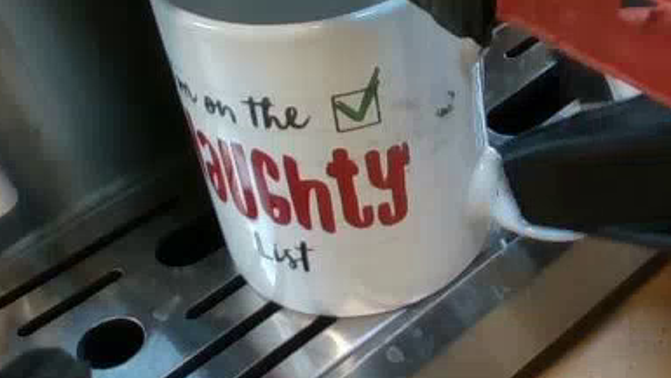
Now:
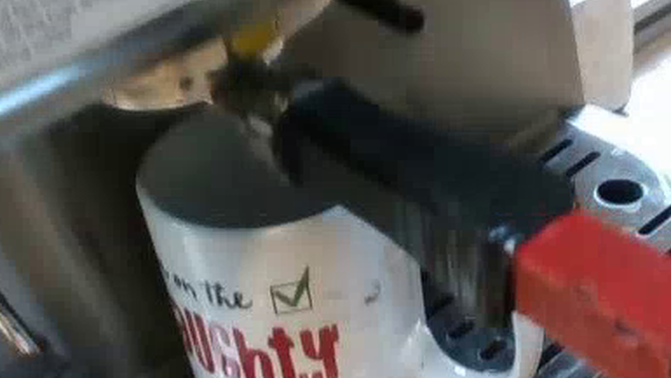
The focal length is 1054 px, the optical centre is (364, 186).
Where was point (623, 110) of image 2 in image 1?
out of view
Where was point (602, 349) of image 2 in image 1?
[604, 36]
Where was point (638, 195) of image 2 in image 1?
hidden
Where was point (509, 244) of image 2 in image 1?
out of view
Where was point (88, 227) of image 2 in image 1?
[16, 20]
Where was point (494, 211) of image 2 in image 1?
out of view
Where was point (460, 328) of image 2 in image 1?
hidden
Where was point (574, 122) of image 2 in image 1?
out of view
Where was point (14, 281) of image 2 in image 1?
out of view
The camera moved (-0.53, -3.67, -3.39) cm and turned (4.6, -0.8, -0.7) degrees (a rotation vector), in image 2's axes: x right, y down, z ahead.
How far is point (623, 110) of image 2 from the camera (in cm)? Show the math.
Same point in image 1: out of view, so can't triangulate
Depth ~ 58.2 cm
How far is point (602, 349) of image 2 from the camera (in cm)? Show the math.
Same point in image 1: (604, 36)
Lens distortion: small
Corrected for the turn = (604, 36) rotated by (-4.6, 0.8, 0.7) degrees = (619, 124)
Shift in y = 124 - 349 = -225 px
Pixels from centre = 124 - 186 = -62 px
Depth = (focal length * move down - pixels from centre * move ahead) / shift = (1054 * (-3.67) - (-62) * (-3.39)) / (-225) = (-3868.18 - 210.18) / (-225) = -4078.36 / (-225) = 18.1 cm
